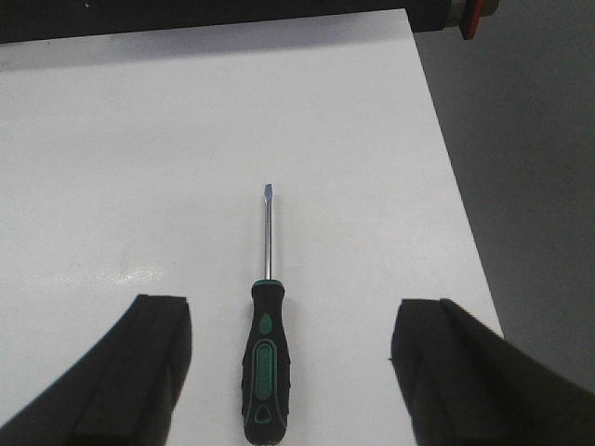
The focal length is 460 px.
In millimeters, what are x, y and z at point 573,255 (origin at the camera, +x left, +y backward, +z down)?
(-683, -1148, 120)

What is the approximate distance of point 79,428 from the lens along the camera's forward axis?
0.07 metres

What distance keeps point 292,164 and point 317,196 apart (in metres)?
0.05

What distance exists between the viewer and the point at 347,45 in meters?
0.54

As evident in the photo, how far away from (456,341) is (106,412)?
0.222 ft

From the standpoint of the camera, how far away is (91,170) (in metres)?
0.46

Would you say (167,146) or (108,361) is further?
(167,146)

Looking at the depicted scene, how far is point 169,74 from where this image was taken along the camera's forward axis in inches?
21.15

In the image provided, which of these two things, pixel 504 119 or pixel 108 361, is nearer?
pixel 108 361

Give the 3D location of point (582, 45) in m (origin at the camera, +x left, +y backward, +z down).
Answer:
(-1.011, -1.642, -0.574)

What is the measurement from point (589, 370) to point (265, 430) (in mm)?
977

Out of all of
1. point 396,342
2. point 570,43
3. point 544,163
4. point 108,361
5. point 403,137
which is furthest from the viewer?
point 570,43

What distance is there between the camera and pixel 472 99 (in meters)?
1.51

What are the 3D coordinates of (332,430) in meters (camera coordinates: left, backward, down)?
(-0.023, -0.297, 0.144)

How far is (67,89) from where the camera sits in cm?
53.7

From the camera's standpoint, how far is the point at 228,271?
0.38m

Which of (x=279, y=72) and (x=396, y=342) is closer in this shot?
(x=396, y=342)

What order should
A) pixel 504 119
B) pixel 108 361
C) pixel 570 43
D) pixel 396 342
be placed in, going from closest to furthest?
pixel 108 361
pixel 396 342
pixel 504 119
pixel 570 43

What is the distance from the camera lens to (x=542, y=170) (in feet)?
4.32

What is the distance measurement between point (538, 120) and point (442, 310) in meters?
1.54

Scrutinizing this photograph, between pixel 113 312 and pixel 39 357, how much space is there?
5.9 cm

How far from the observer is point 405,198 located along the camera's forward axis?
15.91 inches

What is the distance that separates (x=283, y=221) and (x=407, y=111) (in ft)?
0.59
